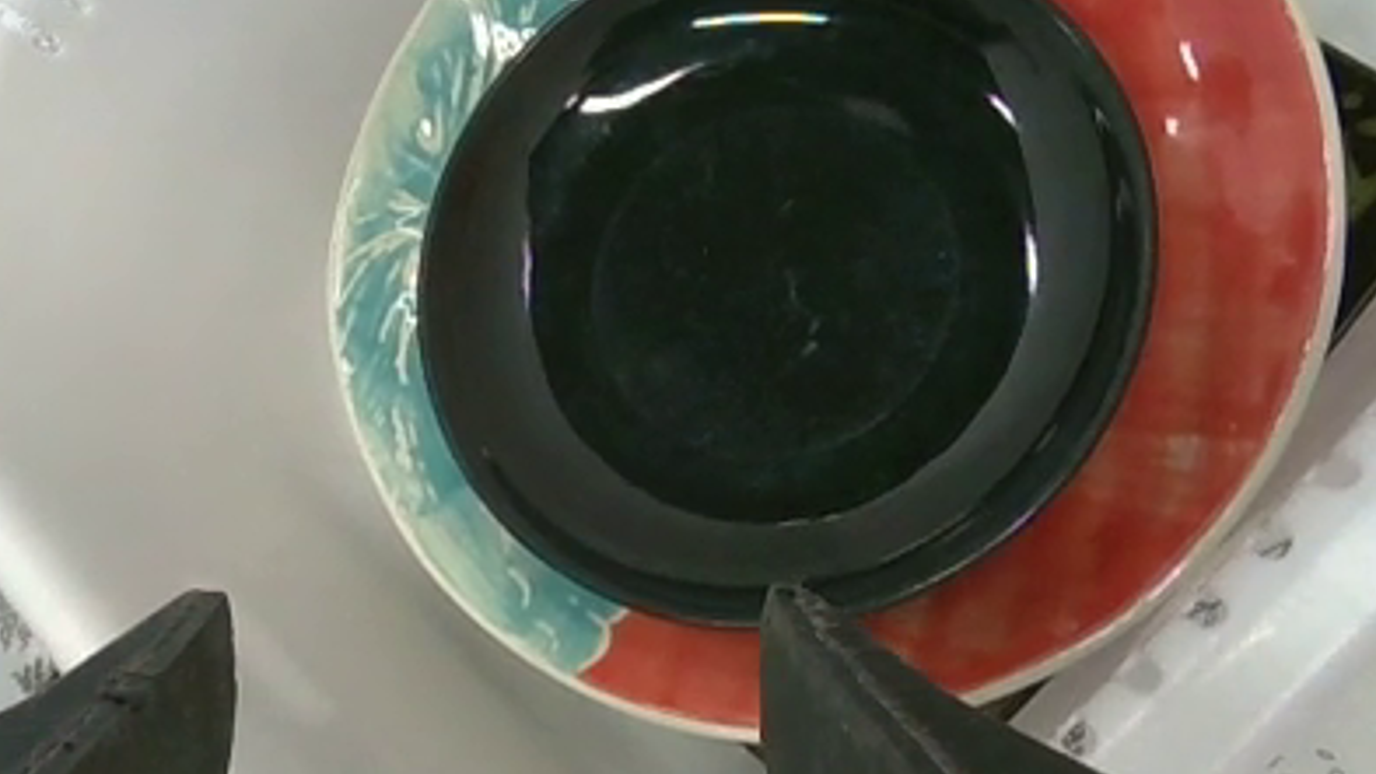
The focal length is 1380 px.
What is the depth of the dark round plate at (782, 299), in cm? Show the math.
Real span ≈ 14.8 cm
Edges: (421, 271), (1153, 271)
Apparent span = 1153 − 421 = 732 px
Distance = focal length × real span / apparent span = 1380 × 14.8 / 732 = 27.9 cm
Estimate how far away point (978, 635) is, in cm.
26.7
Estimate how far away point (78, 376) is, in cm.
32.4
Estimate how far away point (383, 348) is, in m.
0.333
